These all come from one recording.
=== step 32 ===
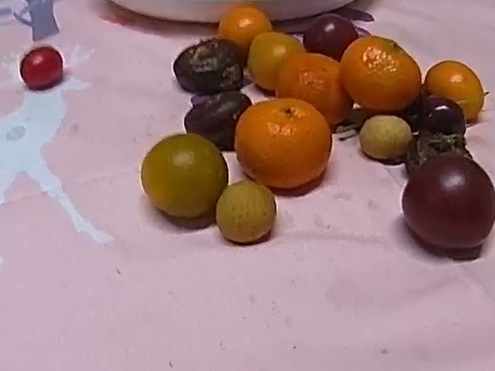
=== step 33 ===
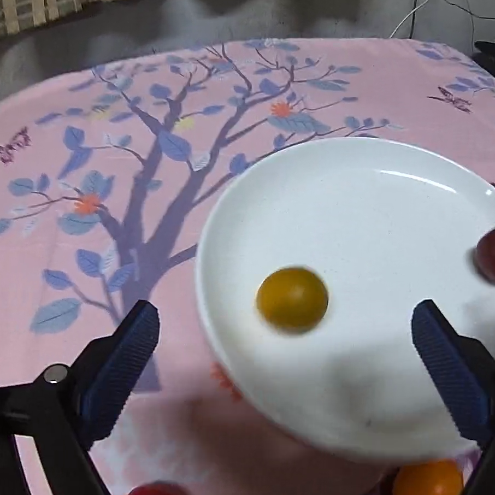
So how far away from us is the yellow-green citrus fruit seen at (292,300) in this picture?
The camera sees the yellow-green citrus fruit seen at (292,300) at a depth of 18 centimeters.
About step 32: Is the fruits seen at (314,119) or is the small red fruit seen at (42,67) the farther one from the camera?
Between the fruits seen at (314,119) and the small red fruit seen at (42,67), the one lying at greater depth is the small red fruit.
